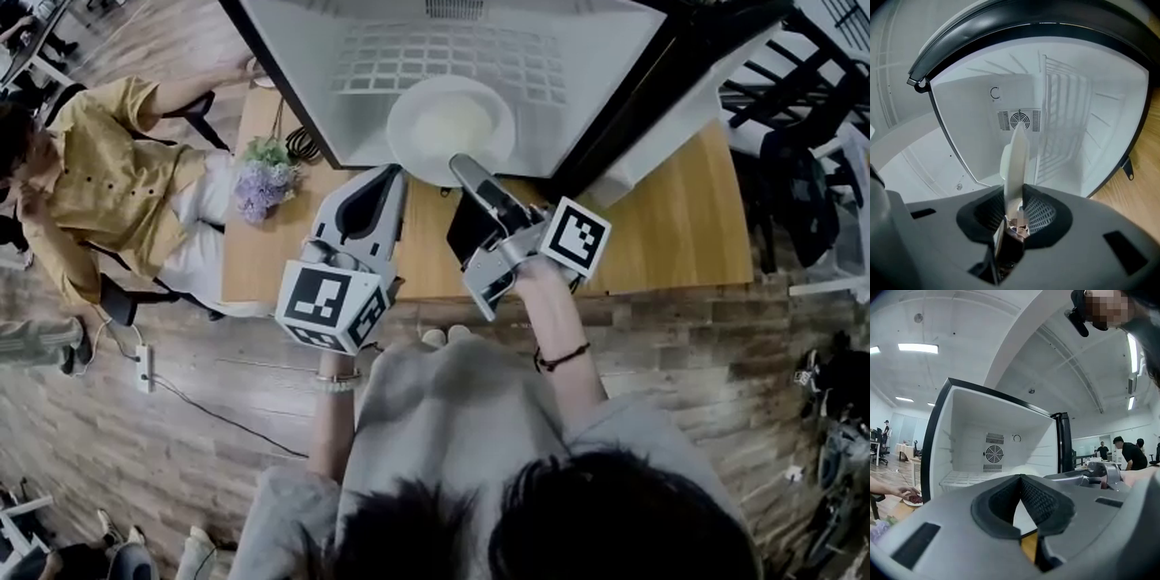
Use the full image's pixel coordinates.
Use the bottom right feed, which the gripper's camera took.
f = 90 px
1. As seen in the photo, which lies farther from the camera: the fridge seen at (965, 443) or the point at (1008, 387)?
The point at (1008, 387), by depth.
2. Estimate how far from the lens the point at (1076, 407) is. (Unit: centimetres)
The camera is 340.3 cm from the point at (1076, 407).
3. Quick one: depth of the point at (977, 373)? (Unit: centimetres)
About 225.5 cm.
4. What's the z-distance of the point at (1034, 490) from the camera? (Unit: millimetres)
The point at (1034, 490) sits about 77 mm away.
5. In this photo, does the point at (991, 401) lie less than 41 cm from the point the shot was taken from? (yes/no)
yes
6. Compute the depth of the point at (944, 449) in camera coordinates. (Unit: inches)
Around 7.4 in.
